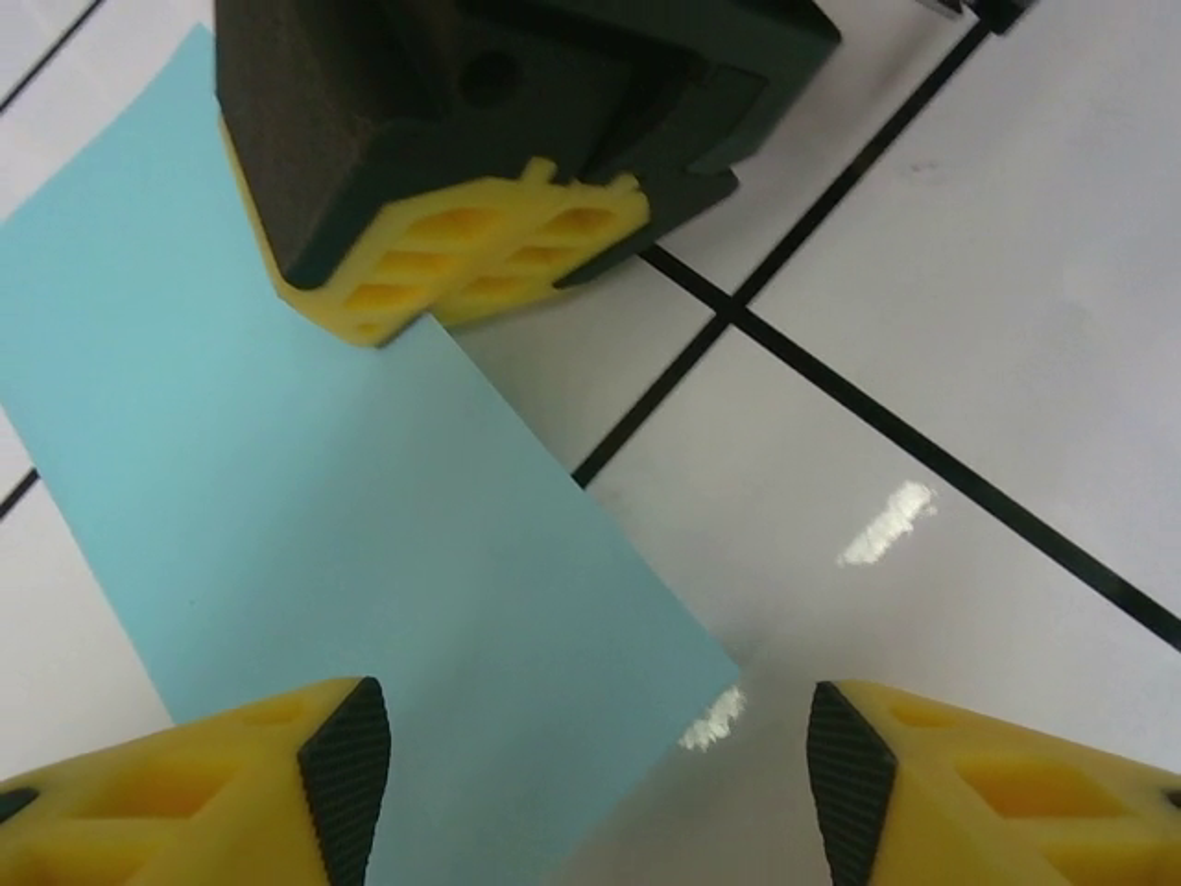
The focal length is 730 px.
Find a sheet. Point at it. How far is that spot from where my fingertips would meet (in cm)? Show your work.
Where the fingertips would meet: at (598, 713), depth ~ 9.4 cm
Sheet: at (334, 519), depth ~ 14.1 cm
Ahead = object depth - fingertip depth = 14.1 - 9.4 = 4.7 cm
Right of the fingertips ~ -5.0 cm
Down from the fingertips ~ -2.0 cm
Straight-line distance = sqrt(ahead**2 + right**2 + down**2) = sqrt(4.7**2 + (-5.0)**2 + (-2.0)**2) = 7.1 cm
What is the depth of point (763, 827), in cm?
11.1
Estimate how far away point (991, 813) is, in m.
0.061
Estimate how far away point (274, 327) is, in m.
0.155
